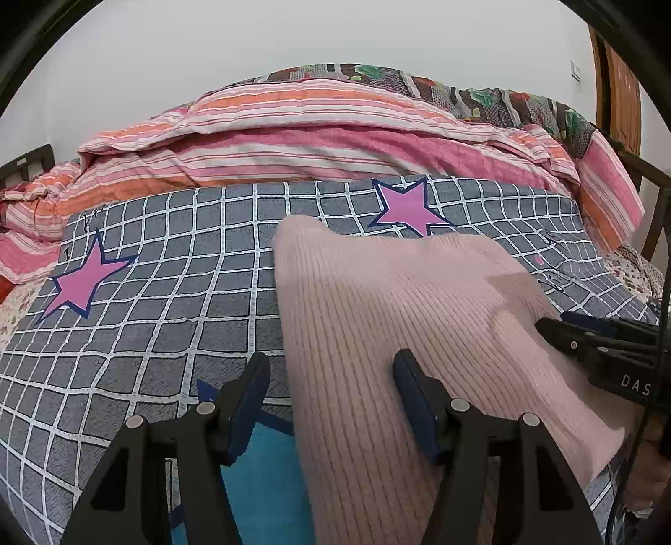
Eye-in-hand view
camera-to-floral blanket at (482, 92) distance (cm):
39.8
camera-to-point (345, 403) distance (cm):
10.1
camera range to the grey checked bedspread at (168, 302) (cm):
20.6
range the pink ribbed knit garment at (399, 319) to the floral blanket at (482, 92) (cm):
64.0
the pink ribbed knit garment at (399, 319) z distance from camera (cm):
14.1
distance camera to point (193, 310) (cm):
19.9
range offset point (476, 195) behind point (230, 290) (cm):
10.8
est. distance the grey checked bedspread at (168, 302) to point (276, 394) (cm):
14.6
